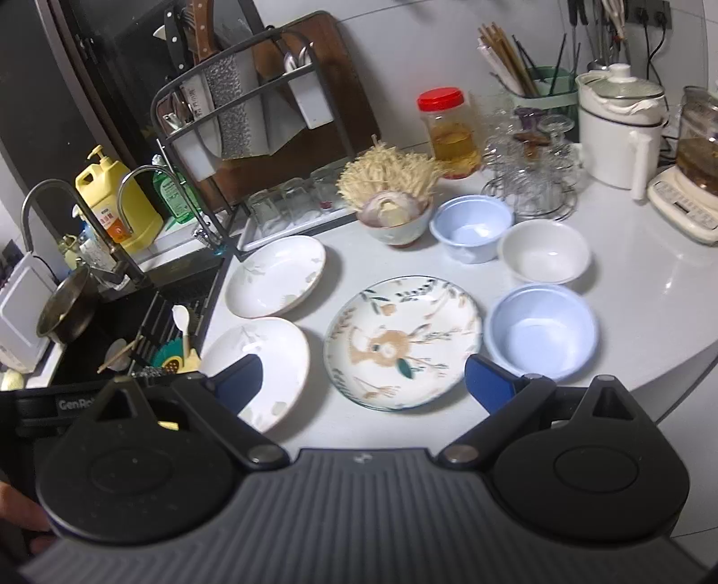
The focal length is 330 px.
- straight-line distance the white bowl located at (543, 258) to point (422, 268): 17.6cm
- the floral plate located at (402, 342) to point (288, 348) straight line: 15.4cm
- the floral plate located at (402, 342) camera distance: 38.5cm
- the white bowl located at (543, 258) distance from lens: 41.3cm
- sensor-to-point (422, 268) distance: 47.5cm
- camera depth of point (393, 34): 51.6cm
